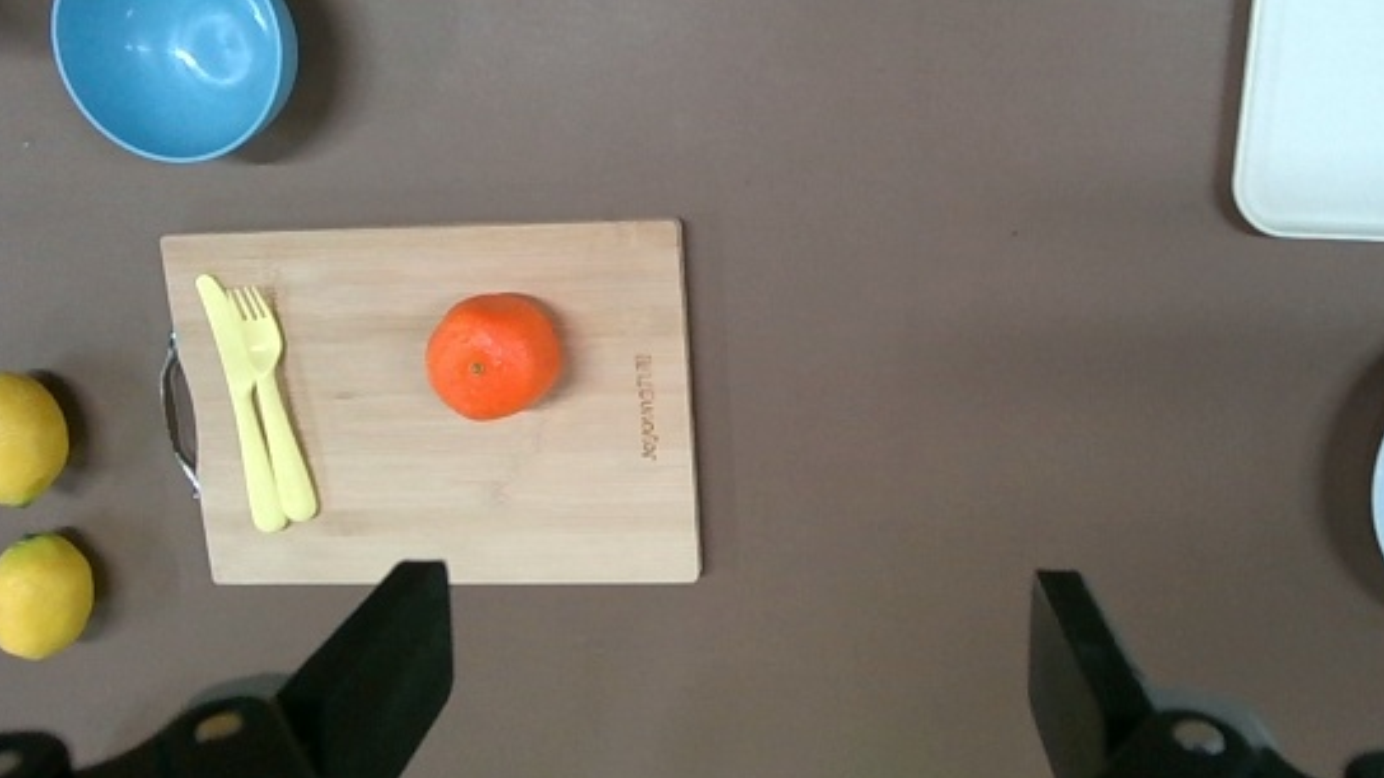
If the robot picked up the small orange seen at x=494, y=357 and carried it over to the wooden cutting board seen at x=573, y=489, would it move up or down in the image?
Down.
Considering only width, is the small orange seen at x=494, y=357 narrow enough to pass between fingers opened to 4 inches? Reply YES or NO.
YES.
